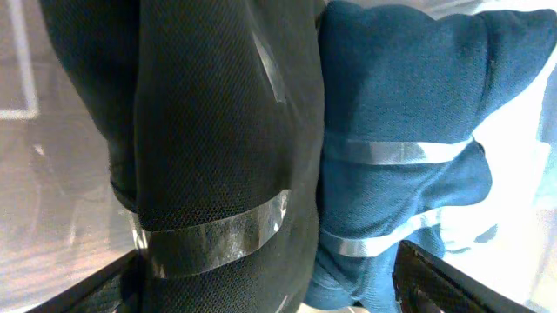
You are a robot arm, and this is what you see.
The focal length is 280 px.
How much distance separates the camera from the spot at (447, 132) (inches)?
6.3 inches
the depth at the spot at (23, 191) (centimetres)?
13.3 centimetres
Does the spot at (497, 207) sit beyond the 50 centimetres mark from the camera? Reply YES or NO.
NO
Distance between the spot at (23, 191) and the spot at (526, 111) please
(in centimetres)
42.1 centimetres
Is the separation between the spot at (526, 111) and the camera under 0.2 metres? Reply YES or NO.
NO
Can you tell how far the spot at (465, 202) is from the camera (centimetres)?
20.6 centimetres
